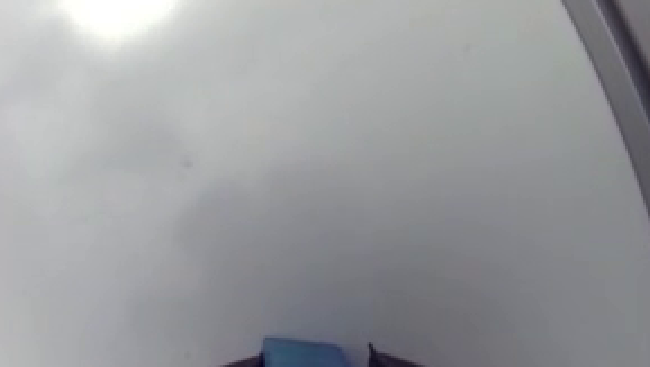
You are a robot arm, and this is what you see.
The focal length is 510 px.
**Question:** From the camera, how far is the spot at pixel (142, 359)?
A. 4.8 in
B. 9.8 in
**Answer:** A

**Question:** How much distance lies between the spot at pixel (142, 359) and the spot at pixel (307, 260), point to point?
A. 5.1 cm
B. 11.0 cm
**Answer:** A

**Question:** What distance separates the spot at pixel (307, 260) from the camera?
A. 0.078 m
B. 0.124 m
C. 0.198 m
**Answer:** B

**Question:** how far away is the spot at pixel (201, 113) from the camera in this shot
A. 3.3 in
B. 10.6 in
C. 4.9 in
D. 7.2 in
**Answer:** C

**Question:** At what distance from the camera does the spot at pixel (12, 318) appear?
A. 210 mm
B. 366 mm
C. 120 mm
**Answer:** C

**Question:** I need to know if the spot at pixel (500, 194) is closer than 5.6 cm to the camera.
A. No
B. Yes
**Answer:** A

